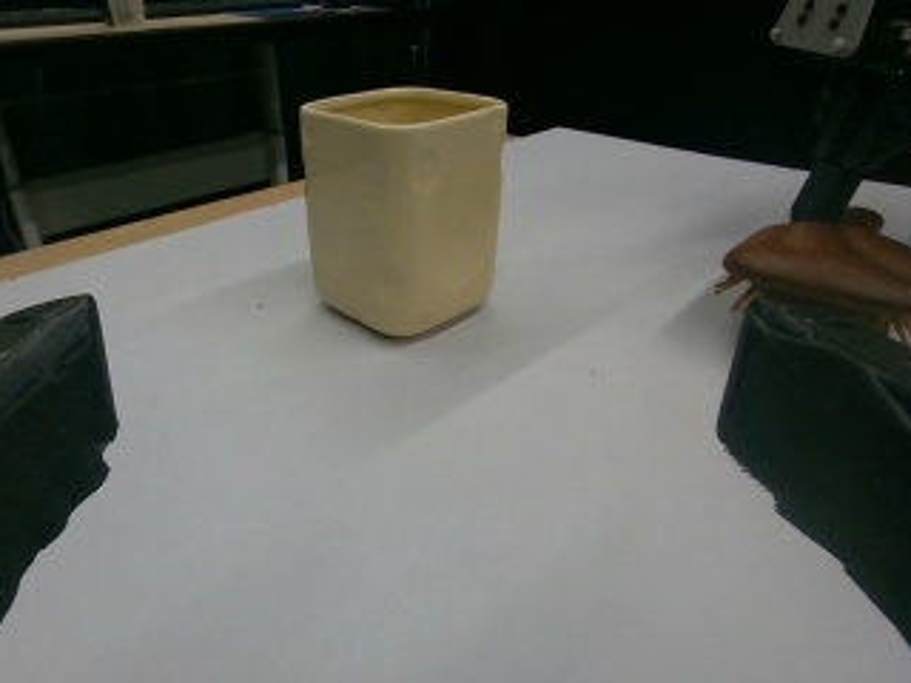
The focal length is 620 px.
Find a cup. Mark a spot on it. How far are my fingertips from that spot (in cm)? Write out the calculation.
Where the fingertips would meet: at (429, 376), depth ≈ 11.2 cm
Cup: at (399, 143), depth ≈ 26.2 cm
Ahead = object depth - fingertip depth = 26.2 - 11.2 = 15.0 cm
Right of the fingertips ≈ 0.2 cm
Down from the fingertips ≈ -9.0 cm
Total distance = sqrt(ahead^2 + right^2 + down^2) = sqrt(15.0^2 + 0.2^2 + (-9.0)^2) = 17.5 cm
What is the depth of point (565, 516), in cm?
21.7
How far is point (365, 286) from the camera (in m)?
0.311
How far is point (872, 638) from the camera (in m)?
0.176
